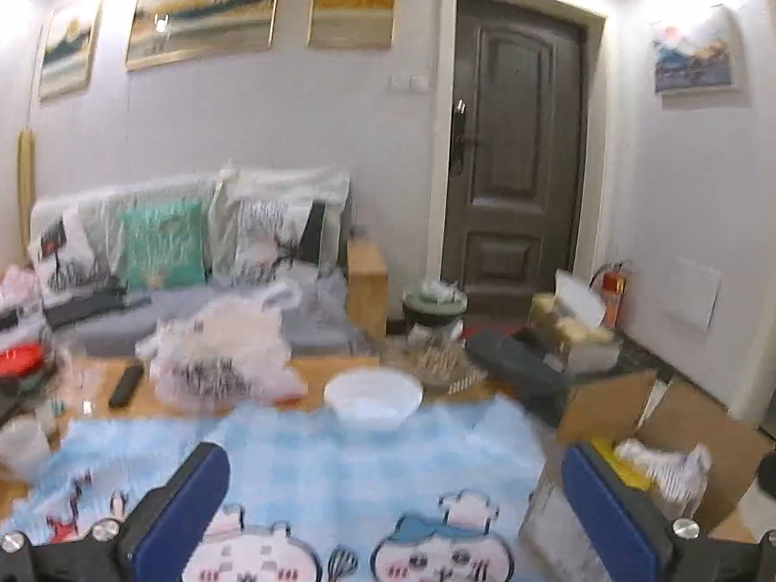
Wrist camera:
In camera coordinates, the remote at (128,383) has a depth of 0.580 meters.
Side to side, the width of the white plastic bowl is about 0.141 meters.
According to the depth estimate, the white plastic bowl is 0.601 meters from the camera.
